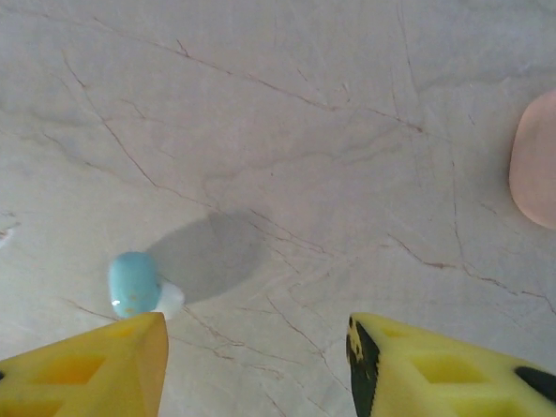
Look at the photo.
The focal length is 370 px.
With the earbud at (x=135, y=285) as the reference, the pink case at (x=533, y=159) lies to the right in the picture.
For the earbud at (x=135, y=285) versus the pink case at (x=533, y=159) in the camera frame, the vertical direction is down.
